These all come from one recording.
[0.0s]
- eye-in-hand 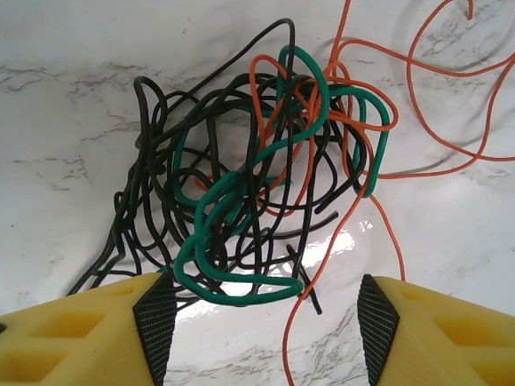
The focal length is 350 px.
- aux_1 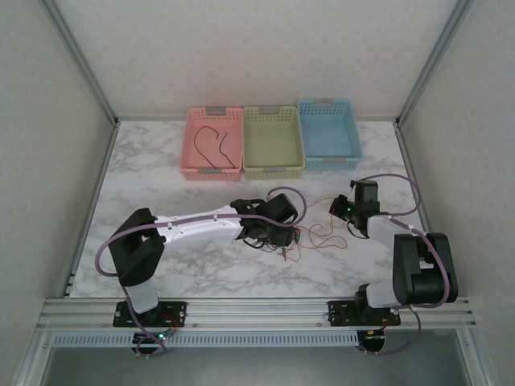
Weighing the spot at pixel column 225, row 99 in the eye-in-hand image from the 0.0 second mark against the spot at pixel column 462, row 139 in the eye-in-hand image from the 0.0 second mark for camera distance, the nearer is the spot at pixel column 225, row 99 in the eye-in-hand image from the 0.0 second mark.
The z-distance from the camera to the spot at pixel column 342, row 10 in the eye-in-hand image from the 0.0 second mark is 15.9 centimetres.
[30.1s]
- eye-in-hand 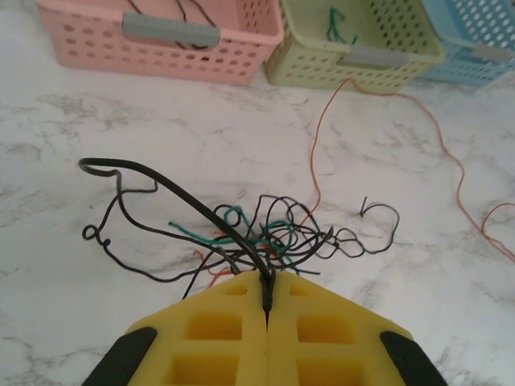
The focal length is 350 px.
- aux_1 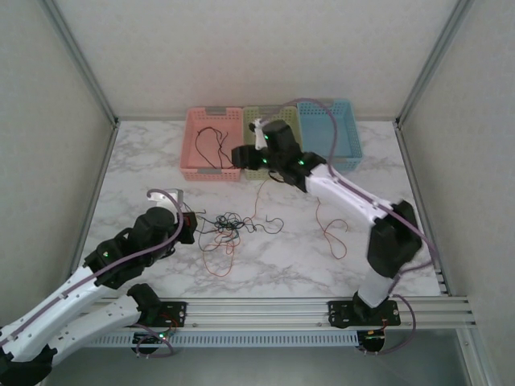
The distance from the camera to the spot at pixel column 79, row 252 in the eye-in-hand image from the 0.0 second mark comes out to 15.4 centimetres.
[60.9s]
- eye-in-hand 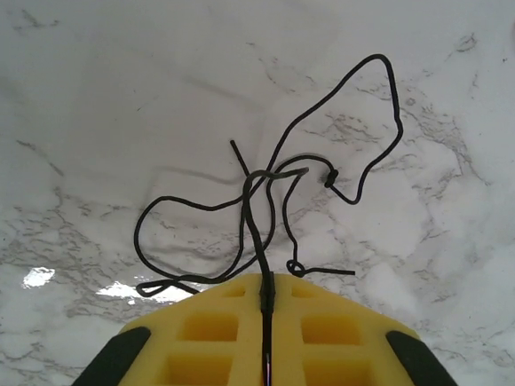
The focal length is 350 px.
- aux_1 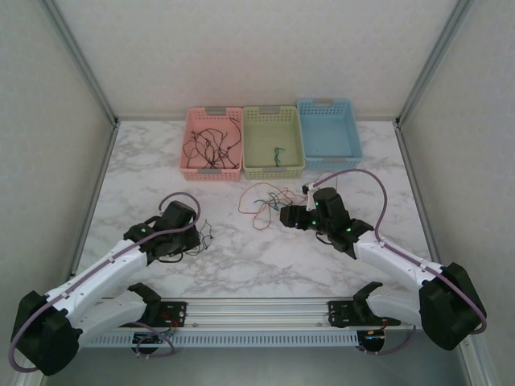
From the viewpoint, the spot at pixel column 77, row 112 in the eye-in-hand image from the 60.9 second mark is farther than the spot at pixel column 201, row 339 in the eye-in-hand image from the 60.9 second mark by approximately 6.0 centimetres.
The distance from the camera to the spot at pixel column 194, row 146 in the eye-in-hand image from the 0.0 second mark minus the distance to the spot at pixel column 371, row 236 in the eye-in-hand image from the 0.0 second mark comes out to -2.4 centimetres.
